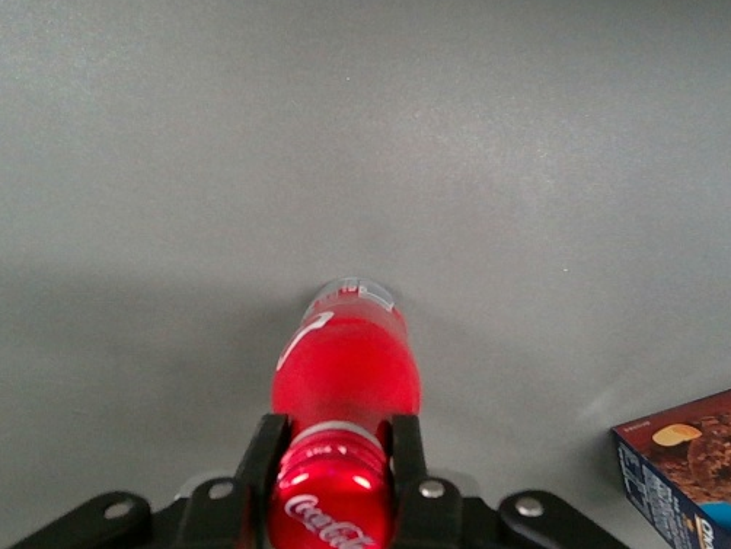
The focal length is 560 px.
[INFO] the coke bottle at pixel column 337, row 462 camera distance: 0.12 m.
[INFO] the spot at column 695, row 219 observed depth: 0.30 m.
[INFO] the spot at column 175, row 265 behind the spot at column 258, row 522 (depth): 0.17 m.
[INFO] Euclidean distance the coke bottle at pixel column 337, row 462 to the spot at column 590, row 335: 0.23 m.
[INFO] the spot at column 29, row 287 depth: 0.29 m.
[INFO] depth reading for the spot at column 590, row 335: 0.31 m.
